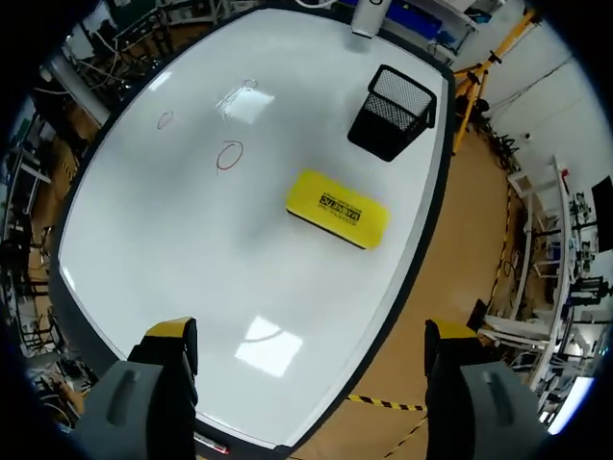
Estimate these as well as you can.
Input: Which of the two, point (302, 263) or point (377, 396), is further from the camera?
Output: My answer is point (377, 396).
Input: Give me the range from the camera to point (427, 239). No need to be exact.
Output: Somewhere near 25 cm.
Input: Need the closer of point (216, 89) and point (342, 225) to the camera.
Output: Point (342, 225) is nearer the lens.
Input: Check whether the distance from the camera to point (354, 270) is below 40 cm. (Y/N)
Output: Y
